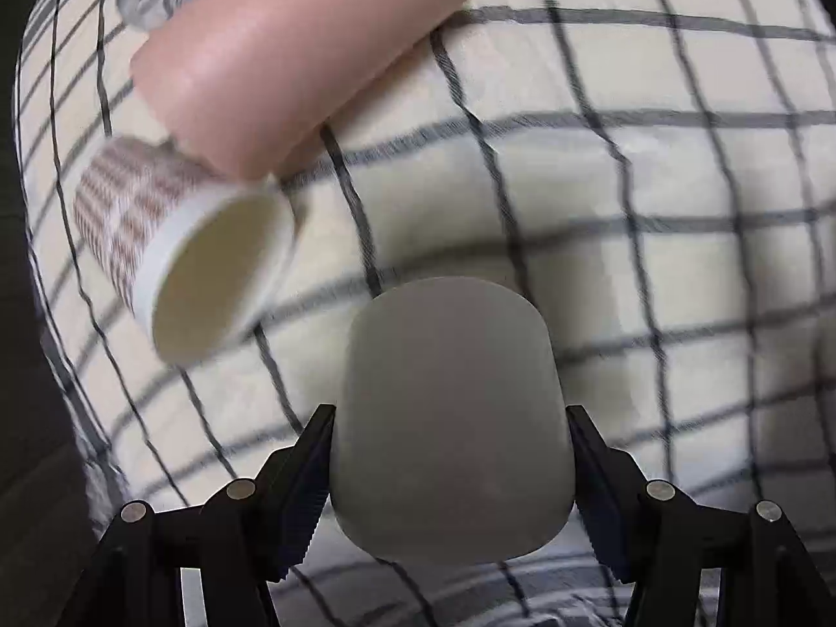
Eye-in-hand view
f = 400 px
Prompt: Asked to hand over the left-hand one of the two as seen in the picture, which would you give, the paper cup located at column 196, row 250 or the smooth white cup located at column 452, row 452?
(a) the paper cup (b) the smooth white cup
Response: a

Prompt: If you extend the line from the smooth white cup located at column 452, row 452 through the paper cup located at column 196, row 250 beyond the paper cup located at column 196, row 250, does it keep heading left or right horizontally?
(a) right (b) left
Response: b

